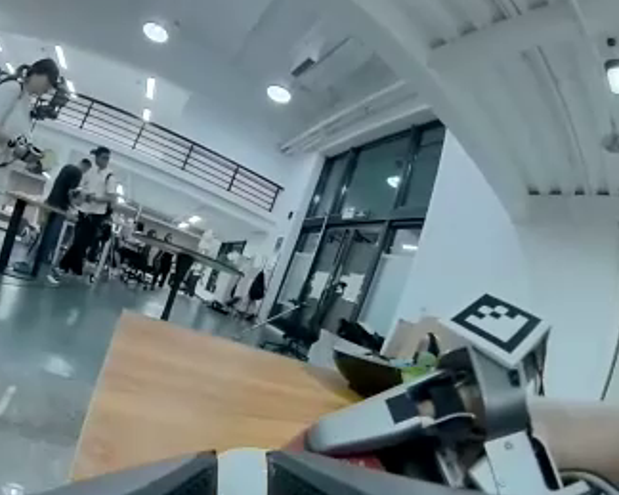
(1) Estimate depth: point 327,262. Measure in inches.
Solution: About 229.8 in
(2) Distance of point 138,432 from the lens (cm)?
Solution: About 19.7 cm
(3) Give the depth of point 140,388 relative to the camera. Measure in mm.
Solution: About 281 mm
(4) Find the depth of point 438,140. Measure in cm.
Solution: About 510.8 cm
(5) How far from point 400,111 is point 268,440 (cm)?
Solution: About 601.3 cm
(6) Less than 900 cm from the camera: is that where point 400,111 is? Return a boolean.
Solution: True
